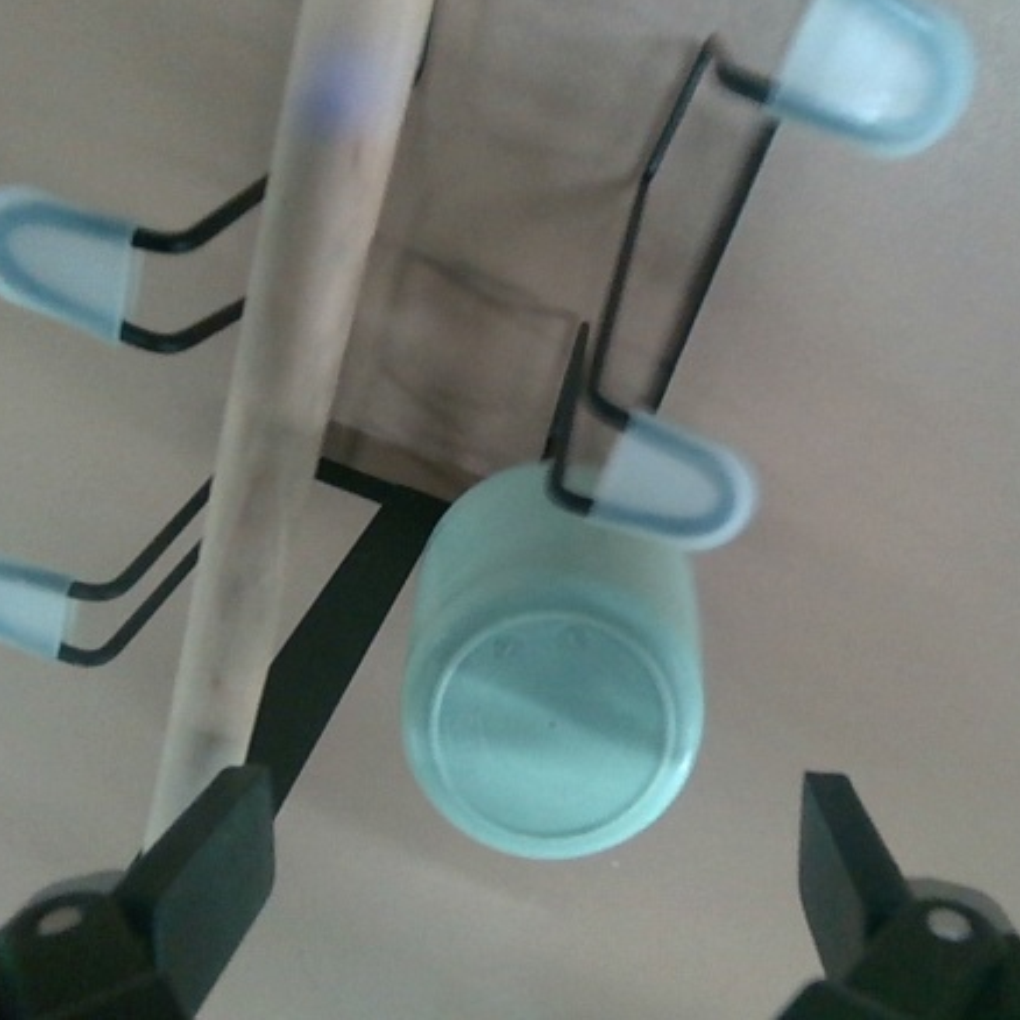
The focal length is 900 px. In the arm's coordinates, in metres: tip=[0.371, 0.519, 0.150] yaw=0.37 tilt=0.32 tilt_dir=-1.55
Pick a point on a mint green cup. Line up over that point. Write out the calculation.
Mint green cup: at (550, 676)
Going straight down, the gripper lands at: (554, 759)
Error right in the picture ≈ -0.001 m
Error up in the picture ≈ 0.017 m
Picture right, in the arm's axes = (cos(yaw), sin(yaw)) = (cos(0.37), sin(0.37)) = (0.932, 0.362)
Picture up, in the arm's axes = (-sin(yaw), cos(yaw)) = (-0.362, 0.932)
Move = error right × picture right + error up × picture up = -0.001 × (0.932, 0.362) + 0.017 × (-0.362, 0.932) = (-0.007, 0.015) m
New position = tip + move = (0.371, 0.519) + (-0.007, 0.015) = (0.364, 0.534) m
Distance to move = √((-0.007)² + 0.015²) = 0.017 m
Lined up before moving (within 0.02 m)? 0.017 < 0.02, so yes
